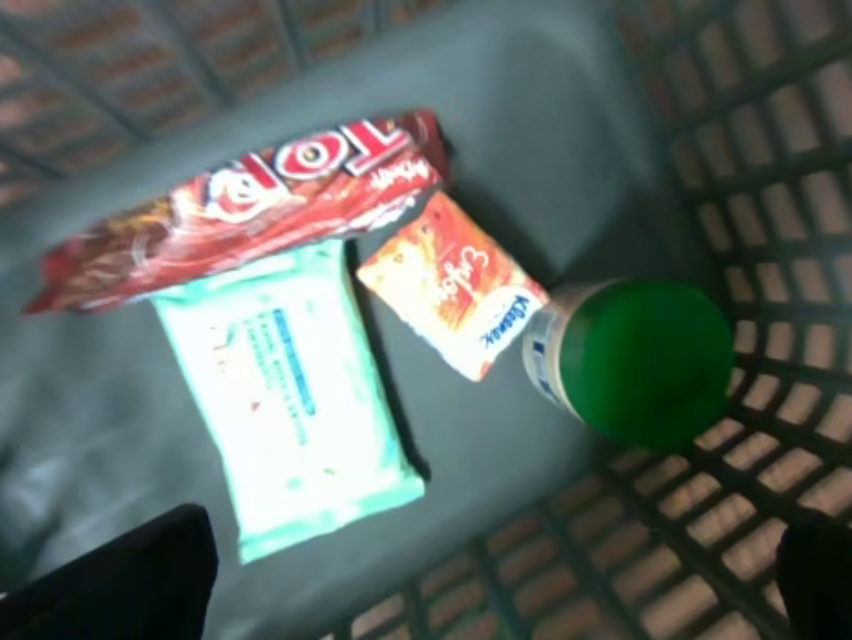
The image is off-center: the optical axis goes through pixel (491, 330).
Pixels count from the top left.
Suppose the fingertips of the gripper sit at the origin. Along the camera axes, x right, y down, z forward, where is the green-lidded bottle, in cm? (5.3, -3.0, 13.0)
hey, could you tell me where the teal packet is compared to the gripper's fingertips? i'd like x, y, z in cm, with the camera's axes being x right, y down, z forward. (-9.8, -3.5, 16.2)
